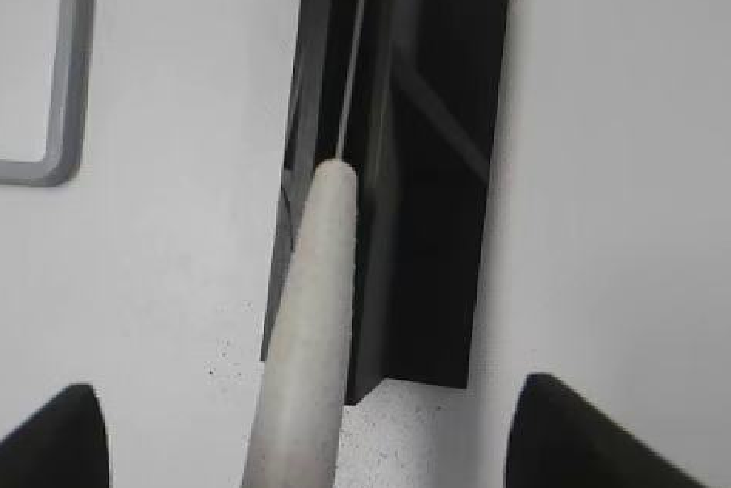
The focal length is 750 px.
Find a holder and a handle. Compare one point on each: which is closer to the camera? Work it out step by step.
Holder: pixel (423, 173), depth ≈ 27.1 cm
Handle: pixel (292, 453), depth ≈ 14.6 cm
Comparison: 14.6 < 27.1
Answer: handle
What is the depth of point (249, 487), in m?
0.15
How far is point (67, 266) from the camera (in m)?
0.31
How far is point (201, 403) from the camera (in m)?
0.30
